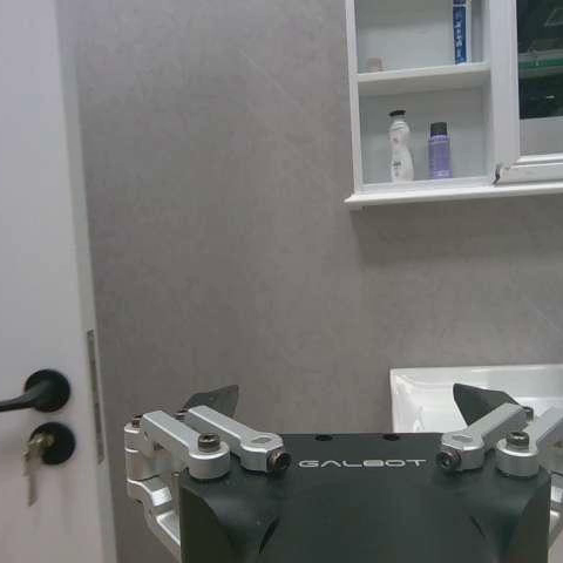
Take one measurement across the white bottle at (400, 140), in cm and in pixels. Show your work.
Real span ≈ 13.5 cm
Edges: (400, 110), (402, 180)
Apparent span = √((402 − 400)² + (180 − 110)²) = 70 px
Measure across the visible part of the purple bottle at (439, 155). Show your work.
Real span ≈ 11.2 cm
Edges: (438, 122), (441, 177)
Apparent span = √((441 − 438)² + (177 − 122)²) = 55 px
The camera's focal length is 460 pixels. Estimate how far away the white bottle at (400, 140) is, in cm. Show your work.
Depth = focal length × real span / apparent span = 460 × 13.5 / 70 = 88.7 cm
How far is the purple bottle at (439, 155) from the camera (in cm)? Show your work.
Depth = focal length × real span / apparent span = 460 × 11.2 / 55 = 93.7 cm
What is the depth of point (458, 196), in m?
0.89
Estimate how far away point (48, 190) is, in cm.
52.8
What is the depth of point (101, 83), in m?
1.07
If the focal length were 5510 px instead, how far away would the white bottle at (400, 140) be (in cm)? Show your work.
Depth = focal length × real span / apparent span = 5510 × 13.5 / 70 = 1062.6 cm
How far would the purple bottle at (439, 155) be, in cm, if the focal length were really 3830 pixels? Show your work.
Depth = focal length × real span / apparent span = 3830 × 11.2 / 55 = 779.9 cm
